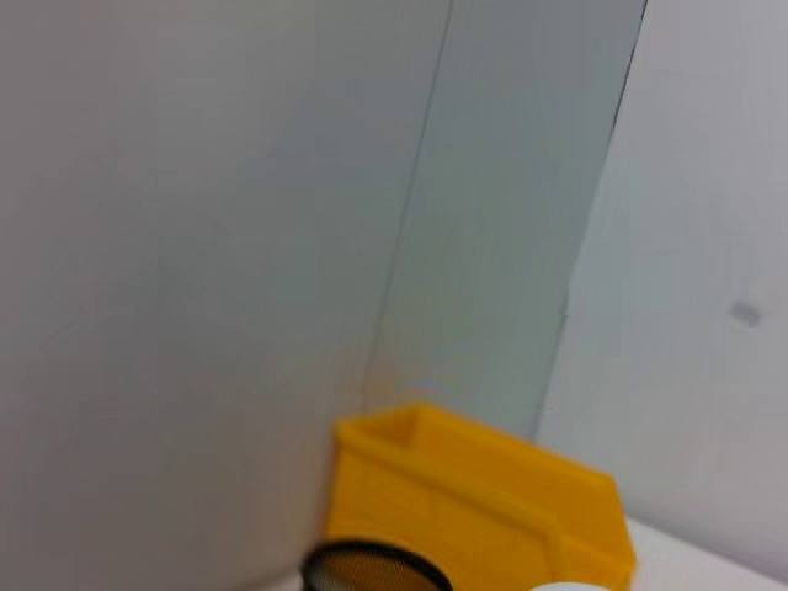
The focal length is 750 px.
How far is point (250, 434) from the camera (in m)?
0.50
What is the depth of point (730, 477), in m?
0.84
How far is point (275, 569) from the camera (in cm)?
56.5
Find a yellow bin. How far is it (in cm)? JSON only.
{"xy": [510, 517], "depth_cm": 50.5}
